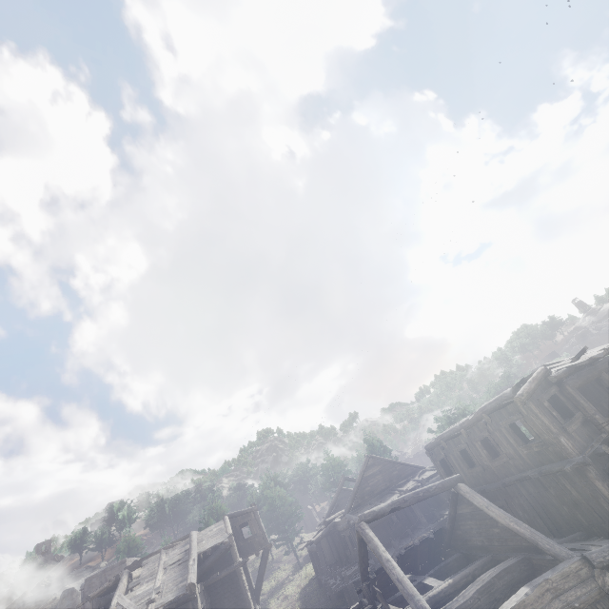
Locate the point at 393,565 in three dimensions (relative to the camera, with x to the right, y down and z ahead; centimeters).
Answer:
(307, 900, 1049)

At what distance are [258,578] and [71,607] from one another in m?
82.3

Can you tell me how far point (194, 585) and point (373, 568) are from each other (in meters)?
11.7

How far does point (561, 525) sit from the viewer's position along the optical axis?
12234mm

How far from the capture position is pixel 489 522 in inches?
480

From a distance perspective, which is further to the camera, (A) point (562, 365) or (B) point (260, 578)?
(B) point (260, 578)

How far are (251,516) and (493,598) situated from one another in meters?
18.9

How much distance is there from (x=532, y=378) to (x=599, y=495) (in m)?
4.33

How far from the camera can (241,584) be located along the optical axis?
19.8 m

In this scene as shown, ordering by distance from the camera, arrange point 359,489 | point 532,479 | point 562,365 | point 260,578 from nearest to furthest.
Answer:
point 532,479
point 562,365
point 260,578
point 359,489

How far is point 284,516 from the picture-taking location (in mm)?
38844

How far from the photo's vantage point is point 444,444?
17.7 metres

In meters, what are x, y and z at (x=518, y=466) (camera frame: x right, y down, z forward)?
(9.47, 7.19, 13.49)

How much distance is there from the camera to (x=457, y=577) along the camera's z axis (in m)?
11.8

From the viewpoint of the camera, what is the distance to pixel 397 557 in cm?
1420

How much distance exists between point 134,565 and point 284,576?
22.3 meters

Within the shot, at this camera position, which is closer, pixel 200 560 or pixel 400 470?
pixel 200 560

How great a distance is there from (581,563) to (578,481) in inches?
134

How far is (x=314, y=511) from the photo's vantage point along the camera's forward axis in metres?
61.2

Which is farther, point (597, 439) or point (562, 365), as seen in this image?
point (562, 365)

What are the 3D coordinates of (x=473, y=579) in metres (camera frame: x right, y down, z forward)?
(6.52, 10.60, 11.76)

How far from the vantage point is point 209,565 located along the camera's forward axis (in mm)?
20078

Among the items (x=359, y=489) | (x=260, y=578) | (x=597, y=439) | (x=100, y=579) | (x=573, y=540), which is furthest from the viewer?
(x=100, y=579)
